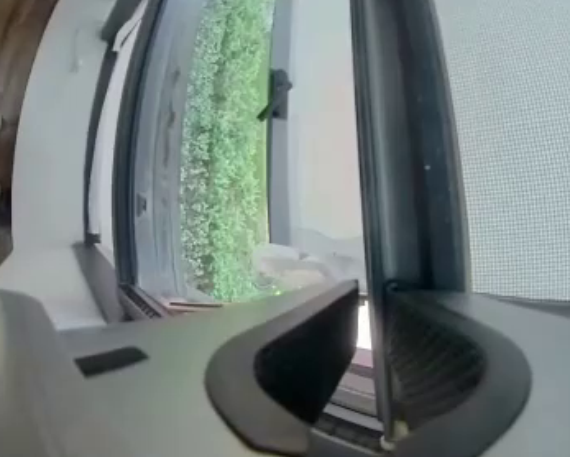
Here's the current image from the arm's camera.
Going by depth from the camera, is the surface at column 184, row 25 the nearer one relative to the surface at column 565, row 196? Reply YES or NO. NO.
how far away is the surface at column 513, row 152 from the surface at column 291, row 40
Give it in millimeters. 579
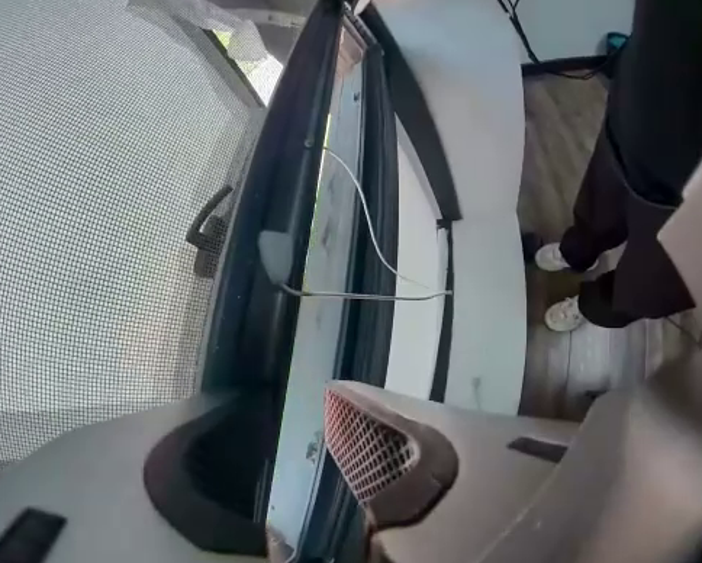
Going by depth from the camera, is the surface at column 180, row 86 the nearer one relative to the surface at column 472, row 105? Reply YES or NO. YES.
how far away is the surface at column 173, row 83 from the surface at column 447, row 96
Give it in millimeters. 589
